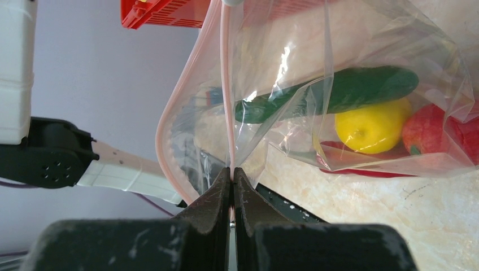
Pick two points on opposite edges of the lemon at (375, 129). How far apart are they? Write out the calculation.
Real size ~ 5.0 cm
Opposite edges: (370, 105), (380, 152)
Apparent size = sqrt((380 - 370)**2 + (152 - 105)**2) = 48 px
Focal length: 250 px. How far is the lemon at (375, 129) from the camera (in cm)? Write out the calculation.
Depth = focal length * real size / apparent size = 250 * 5.0 / 48 = 26.0 cm
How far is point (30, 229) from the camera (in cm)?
66.2
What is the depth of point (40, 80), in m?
0.596
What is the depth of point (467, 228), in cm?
24.5
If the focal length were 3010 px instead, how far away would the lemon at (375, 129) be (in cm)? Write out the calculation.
Depth = focal length * real size / apparent size = 3010 * 5.0 / 48 = 313.5 cm
